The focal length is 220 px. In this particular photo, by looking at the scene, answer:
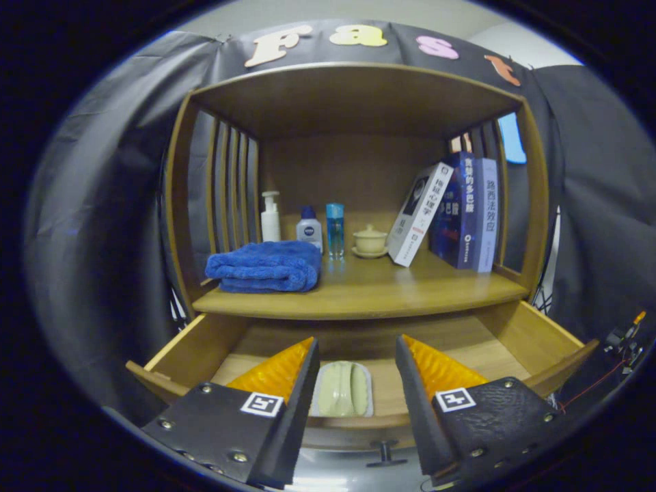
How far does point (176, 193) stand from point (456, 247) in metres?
0.492

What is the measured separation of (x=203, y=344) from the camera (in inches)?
10.32

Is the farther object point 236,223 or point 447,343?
point 236,223

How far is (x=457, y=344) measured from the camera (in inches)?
11.79

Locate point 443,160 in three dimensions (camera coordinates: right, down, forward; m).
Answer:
(0.247, -0.223, 0.413)

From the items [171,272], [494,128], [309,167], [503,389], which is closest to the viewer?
[503,389]

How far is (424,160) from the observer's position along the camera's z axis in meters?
0.542

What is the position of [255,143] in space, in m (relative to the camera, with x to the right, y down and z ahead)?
(-0.205, -0.315, 0.526)

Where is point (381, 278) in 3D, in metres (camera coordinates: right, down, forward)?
(0.091, 0.064, 0.372)

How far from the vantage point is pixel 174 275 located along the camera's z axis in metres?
0.626

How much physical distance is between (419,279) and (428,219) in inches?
5.60

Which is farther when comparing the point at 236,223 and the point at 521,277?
the point at 236,223

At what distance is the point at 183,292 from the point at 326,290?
0.720 ft

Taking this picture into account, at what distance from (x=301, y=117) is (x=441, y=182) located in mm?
338

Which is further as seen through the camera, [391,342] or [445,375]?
[391,342]

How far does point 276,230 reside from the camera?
20.71 inches

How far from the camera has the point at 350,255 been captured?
0.545m

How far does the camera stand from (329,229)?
0.516 m

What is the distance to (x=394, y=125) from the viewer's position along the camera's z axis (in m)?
0.455

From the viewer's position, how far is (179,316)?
68.1 cm

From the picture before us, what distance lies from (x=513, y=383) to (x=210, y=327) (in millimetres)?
361

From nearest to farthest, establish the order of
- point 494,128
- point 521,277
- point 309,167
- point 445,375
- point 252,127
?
1. point 445,375
2. point 521,277
3. point 494,128
4. point 252,127
5. point 309,167

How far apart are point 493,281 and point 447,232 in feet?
0.560
